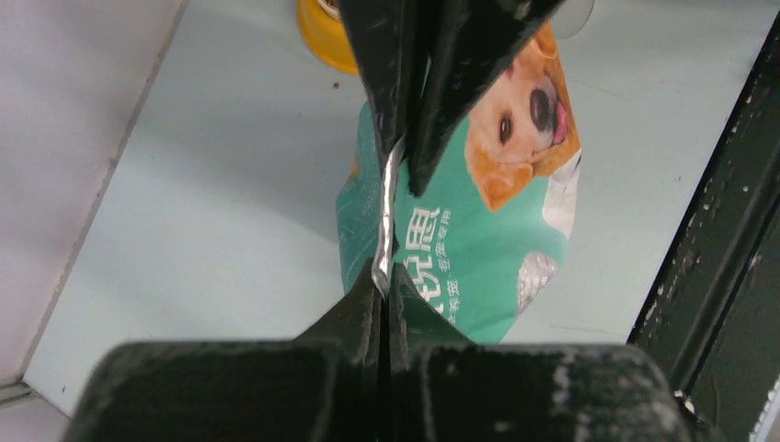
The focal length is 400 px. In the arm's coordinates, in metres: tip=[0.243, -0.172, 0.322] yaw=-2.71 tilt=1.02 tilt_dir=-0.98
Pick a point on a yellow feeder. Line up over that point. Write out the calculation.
Yellow feeder: pixel (323, 34)
Spot straight below the gripper: (459, 269)
Gap right in the image ~ -0.159 m
Gap up in the image ~ 0.290 m
Image right, in the arm's axes = (cos(yaw), sin(yaw)) = (cos(-2.71), sin(-2.71)) = (-0.908, -0.418)
Image up, in the arm's axes = (-sin(yaw), cos(yaw)) = (0.418, -0.908)
Move = gap right * image right + gap up * image up = -0.159 * (-0.908, -0.418) + 0.290 * (0.418, -0.908) = (0.266, -0.197) m
New position = tip + move = (0.243, -0.172) + (0.266, -0.197) = (0.509, -0.369) m
Length of the move = sqrt(0.266**2 + (-0.197)**2) = 0.331 m
Already lined up (within 0.02 m)? 0.331 >= 0.02, so no
